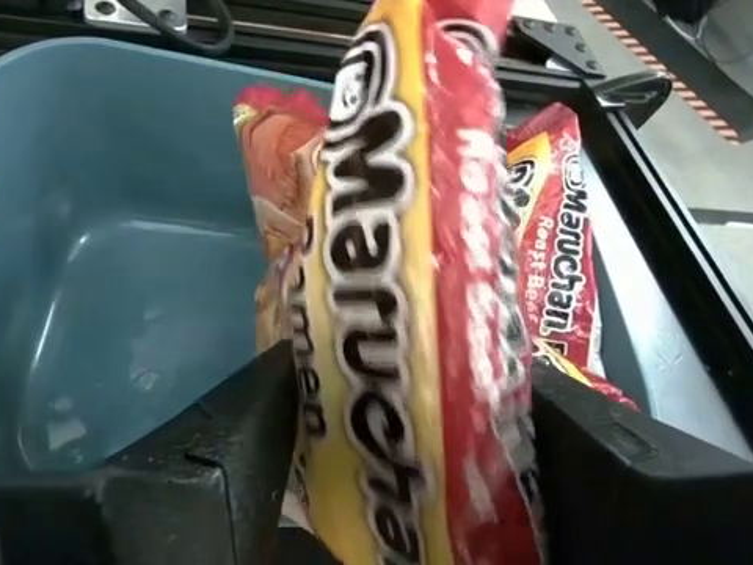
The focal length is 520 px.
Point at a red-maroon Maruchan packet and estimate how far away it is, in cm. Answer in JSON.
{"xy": [427, 189], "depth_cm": 7.0}
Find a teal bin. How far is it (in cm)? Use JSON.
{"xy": [44, 267], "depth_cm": 17.7}
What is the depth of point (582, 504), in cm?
7.0
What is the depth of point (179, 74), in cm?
16.5
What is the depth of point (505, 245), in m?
0.073
